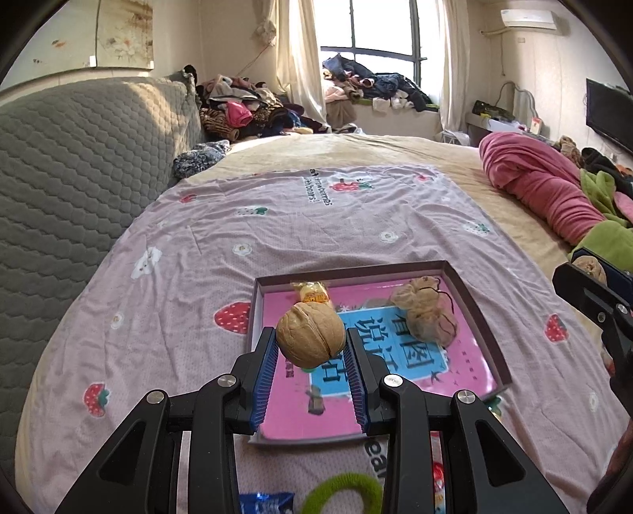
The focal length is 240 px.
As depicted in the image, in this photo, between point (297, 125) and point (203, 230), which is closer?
point (203, 230)

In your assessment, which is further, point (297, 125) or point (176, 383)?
point (297, 125)

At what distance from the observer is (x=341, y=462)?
0.616 ft

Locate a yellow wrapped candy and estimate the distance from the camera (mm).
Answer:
[312,292], 324 mm

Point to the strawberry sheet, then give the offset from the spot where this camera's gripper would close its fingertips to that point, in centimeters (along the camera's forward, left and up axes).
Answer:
(206,245), offset (32.1, 21.1, 8.5)

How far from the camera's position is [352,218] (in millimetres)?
489

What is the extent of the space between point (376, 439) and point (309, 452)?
0.07 meters

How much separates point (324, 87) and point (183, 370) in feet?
8.47

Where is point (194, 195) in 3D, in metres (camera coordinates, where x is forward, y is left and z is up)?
(0.633, 0.348, 0.222)

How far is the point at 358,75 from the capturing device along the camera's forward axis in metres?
2.07

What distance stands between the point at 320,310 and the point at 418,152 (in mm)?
1186

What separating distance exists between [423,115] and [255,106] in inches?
76.04

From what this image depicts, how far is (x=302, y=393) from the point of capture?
0.25m

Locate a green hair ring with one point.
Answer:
[342, 494]

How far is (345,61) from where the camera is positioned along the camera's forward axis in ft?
6.73

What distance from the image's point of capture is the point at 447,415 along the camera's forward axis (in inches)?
2.40

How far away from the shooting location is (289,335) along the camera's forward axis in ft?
0.35

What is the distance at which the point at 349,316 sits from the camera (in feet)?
1.06

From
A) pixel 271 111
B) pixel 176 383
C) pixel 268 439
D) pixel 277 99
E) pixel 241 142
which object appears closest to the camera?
pixel 268 439

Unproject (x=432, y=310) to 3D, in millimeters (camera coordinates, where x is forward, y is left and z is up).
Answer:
(274, -148, -48)

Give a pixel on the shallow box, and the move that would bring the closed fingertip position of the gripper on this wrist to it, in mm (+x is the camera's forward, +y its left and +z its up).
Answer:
(480, 320), offset (141, -229, -33)

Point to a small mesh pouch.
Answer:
(425, 314)
